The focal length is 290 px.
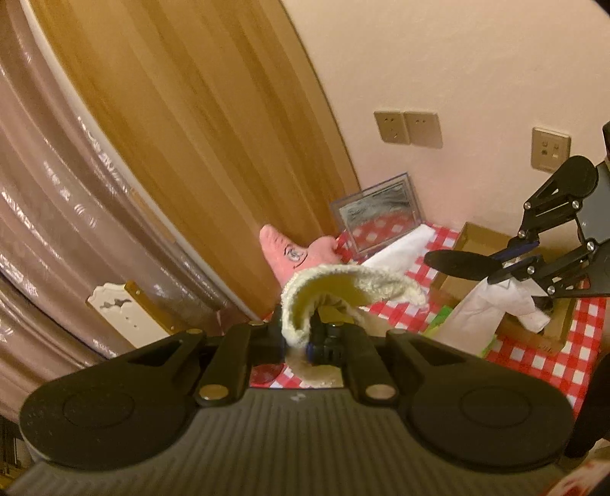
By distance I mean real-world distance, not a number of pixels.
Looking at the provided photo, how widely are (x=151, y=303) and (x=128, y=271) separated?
0.455 metres

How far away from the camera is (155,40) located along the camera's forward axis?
15.74 inches

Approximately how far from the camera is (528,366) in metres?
0.382

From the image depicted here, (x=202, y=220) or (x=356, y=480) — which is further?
(x=202, y=220)

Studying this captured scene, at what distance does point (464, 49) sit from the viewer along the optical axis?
36.1 cm

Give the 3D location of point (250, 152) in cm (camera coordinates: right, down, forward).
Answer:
(-10.8, -20.3, 62.0)

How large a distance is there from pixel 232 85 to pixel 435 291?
0.624 metres

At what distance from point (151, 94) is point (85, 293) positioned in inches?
46.36

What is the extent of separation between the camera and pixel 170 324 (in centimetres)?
103.9

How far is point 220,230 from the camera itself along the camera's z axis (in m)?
0.625

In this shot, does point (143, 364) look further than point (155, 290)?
No

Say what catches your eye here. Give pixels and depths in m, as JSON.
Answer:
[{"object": "white tissue", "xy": [492, 305], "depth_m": 0.244}]

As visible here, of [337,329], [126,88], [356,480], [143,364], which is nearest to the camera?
[356,480]

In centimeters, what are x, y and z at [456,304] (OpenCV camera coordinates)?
(33.4, 13.3, 52.8)

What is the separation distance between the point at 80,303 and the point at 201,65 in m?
1.305

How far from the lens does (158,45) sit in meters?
0.408

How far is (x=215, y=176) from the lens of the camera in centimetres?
58.1

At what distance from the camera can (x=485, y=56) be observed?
34.2 centimetres
